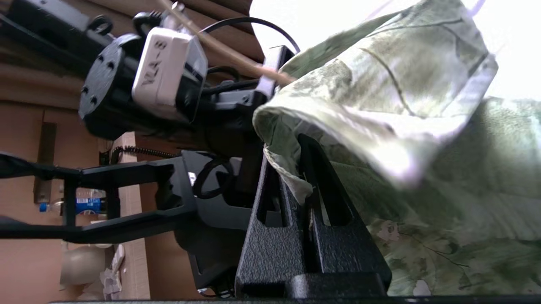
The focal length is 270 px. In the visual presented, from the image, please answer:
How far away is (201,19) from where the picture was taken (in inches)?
52.06

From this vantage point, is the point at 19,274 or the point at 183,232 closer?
the point at 183,232

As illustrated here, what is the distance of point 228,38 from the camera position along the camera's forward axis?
4.504 ft

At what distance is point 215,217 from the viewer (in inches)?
14.39

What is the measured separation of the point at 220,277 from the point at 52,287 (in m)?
1.01

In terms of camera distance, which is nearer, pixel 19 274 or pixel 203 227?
pixel 203 227

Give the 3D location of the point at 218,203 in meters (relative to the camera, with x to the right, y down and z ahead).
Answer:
(-0.074, 0.071, 0.384)

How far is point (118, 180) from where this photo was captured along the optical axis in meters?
0.36

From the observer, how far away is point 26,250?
3.710 ft

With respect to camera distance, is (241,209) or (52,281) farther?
(52,281)

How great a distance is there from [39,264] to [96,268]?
279mm

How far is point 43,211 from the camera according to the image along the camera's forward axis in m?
1.21

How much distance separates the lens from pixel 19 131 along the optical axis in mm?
1358

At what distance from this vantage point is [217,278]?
586 millimetres

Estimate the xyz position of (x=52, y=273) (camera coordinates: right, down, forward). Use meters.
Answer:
(-0.929, 0.509, 1.143)

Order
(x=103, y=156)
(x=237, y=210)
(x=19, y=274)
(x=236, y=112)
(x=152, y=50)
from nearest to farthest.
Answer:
1. (x=152, y=50)
2. (x=236, y=112)
3. (x=237, y=210)
4. (x=19, y=274)
5. (x=103, y=156)

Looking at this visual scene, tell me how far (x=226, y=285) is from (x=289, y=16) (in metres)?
0.61

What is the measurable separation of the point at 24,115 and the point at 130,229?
5.203 feet

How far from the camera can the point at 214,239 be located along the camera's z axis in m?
0.37

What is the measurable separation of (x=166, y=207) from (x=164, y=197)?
1.4cm

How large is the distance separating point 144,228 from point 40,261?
121.8 cm

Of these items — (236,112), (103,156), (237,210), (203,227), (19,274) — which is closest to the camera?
(236,112)

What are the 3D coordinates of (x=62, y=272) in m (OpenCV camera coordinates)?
(-0.804, 0.460, 1.040)
